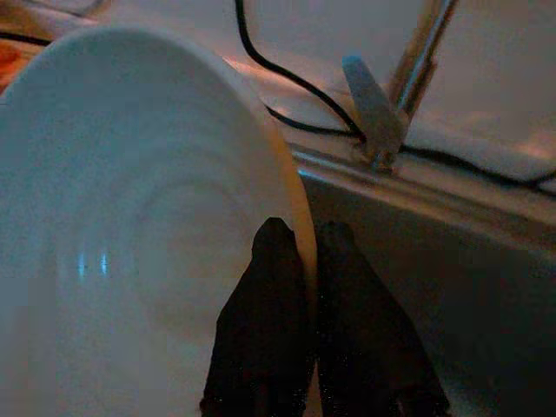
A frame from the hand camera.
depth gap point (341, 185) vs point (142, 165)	12.7 cm
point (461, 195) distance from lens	28.7 cm
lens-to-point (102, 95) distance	12.8 cm
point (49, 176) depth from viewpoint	14.7 cm
